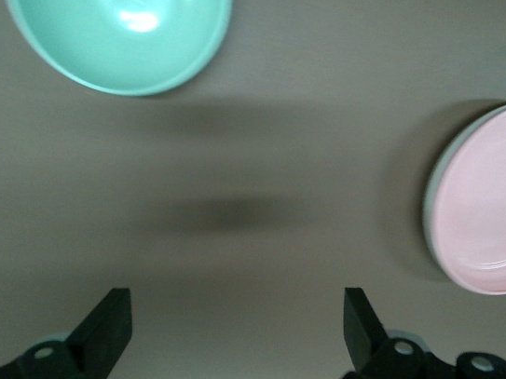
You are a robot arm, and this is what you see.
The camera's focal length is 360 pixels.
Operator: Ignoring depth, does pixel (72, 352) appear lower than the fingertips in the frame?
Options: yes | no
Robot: yes
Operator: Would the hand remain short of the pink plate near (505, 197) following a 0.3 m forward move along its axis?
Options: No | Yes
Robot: No
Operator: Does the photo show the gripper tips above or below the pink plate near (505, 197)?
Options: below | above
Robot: below
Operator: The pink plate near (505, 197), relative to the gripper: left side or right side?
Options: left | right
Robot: right
